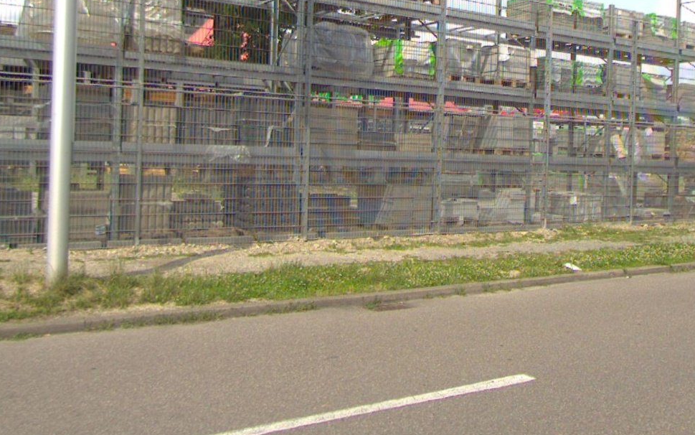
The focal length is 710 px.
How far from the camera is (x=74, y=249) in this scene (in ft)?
29.6

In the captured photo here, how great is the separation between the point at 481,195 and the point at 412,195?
2.05 metres

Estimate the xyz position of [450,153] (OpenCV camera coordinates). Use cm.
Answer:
(181, -108, 1234)

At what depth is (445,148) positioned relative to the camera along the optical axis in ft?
40.9

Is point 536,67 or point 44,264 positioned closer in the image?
point 44,264

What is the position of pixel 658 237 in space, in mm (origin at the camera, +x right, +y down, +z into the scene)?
(5256, 335, 11848)

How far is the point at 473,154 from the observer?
12.4 m

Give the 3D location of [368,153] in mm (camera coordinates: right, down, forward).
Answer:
(347, -1003, 11612)

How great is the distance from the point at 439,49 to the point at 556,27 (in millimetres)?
3163

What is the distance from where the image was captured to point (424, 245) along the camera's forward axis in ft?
35.1

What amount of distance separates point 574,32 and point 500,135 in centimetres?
288

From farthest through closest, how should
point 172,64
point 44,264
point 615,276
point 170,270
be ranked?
point 172,64 > point 615,276 > point 170,270 > point 44,264

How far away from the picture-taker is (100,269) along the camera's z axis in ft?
24.4

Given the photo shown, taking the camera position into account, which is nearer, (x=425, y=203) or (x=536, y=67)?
(x=425, y=203)

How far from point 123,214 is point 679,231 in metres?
9.95

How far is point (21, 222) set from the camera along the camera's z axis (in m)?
8.97

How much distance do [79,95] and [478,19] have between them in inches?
283

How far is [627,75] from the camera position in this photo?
14213 millimetres

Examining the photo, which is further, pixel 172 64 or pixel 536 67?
pixel 536 67

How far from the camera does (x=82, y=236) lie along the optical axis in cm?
991

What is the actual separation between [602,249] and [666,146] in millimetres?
6433

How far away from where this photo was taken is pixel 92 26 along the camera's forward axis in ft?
30.9

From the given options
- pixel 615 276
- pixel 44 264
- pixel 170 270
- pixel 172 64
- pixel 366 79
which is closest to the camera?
pixel 44 264
